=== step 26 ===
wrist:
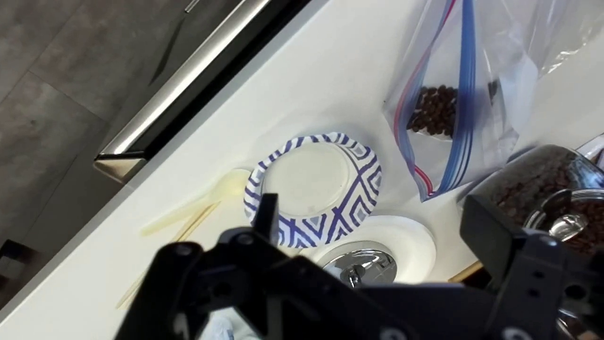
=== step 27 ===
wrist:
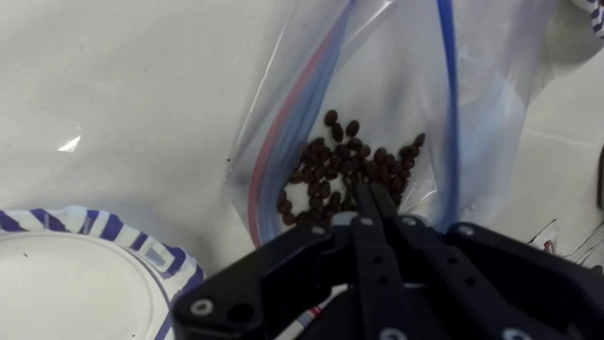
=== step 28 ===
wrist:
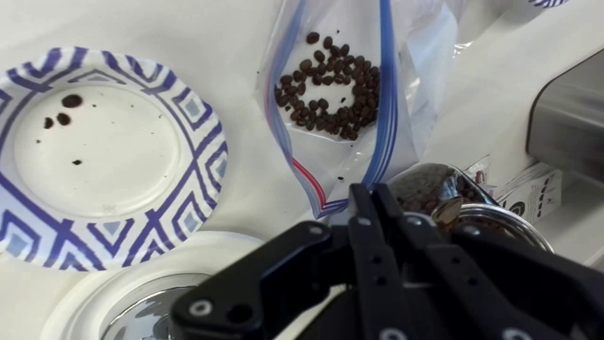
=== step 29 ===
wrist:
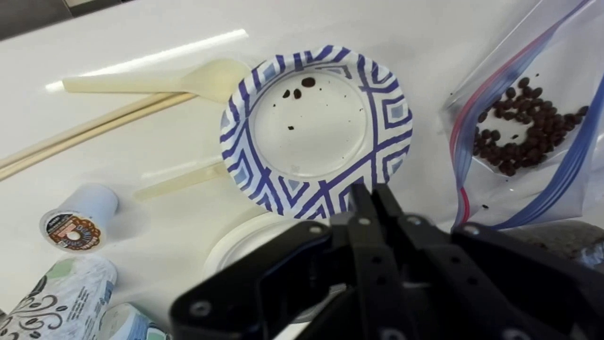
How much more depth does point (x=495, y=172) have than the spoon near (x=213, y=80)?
Approximately 3.1 inches.
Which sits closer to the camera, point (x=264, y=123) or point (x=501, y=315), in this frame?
Point (x=501, y=315) is closer.
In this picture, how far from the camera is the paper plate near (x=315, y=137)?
Close to 12.0 inches.
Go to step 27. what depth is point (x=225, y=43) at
About 6.4 inches from the camera.
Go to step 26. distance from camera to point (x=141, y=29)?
Maybe 41.1 inches.
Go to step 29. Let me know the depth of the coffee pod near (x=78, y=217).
10.8 inches, roughly.
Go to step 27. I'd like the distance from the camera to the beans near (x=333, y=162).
Roughly 8.2 inches.
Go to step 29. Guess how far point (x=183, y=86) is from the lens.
I'd estimate 10.5 inches.
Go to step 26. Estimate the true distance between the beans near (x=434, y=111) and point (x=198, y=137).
~9.9 inches
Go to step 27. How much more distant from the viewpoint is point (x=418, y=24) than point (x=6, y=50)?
Just about 3.0 inches.
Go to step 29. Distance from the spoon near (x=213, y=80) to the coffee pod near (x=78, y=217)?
It's about 6.0 inches.
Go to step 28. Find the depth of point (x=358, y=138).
Point (x=358, y=138) sits about 13.2 inches away.
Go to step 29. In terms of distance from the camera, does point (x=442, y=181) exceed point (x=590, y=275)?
Yes.
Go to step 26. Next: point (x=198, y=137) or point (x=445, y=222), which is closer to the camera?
That would be point (x=198, y=137).
